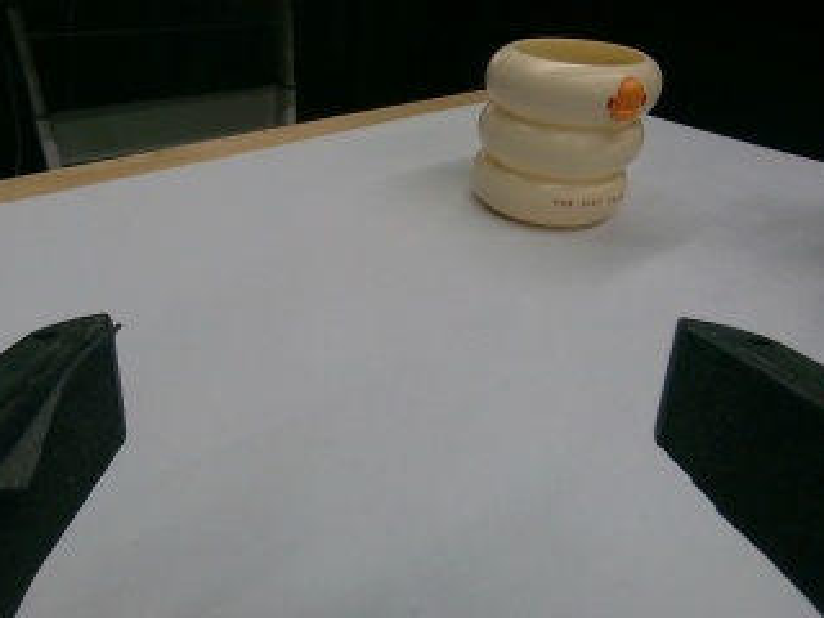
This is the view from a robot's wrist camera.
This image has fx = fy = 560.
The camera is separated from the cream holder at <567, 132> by 32.2 cm.
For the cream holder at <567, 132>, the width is 9.5 cm.
